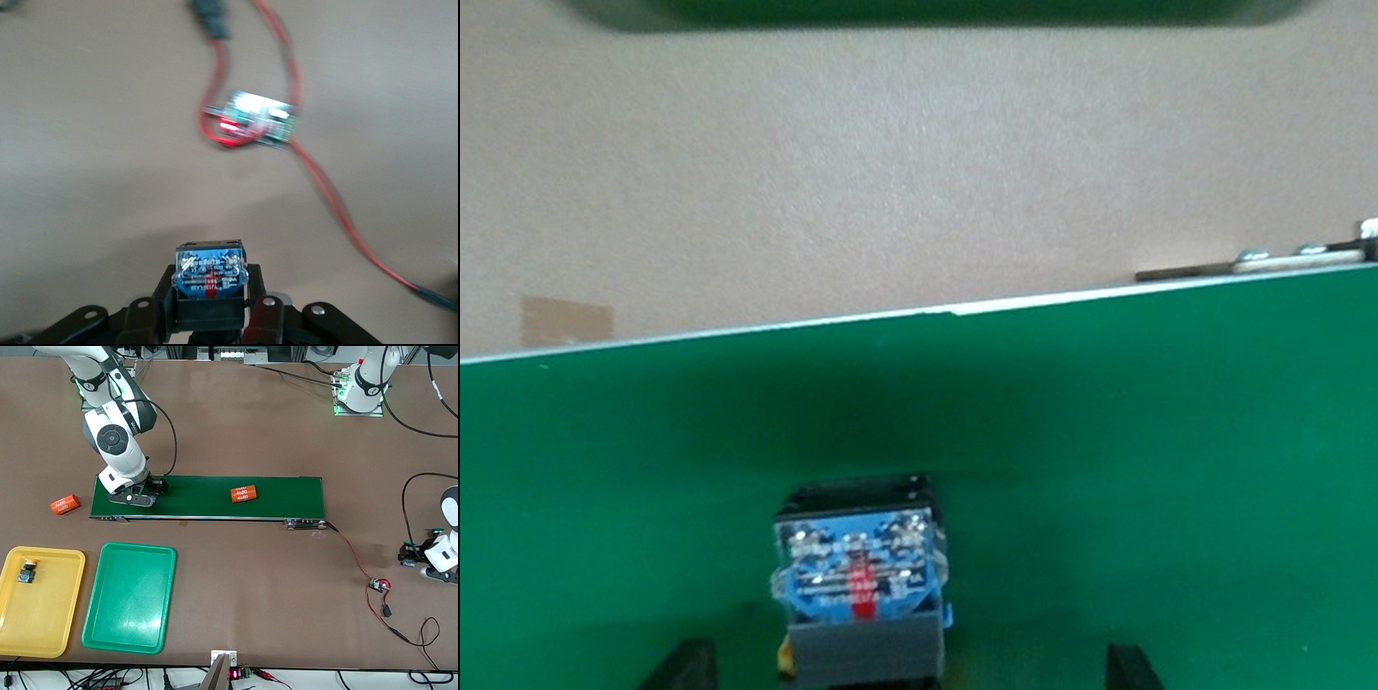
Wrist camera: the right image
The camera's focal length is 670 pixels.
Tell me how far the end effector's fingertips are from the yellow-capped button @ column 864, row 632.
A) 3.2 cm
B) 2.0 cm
A
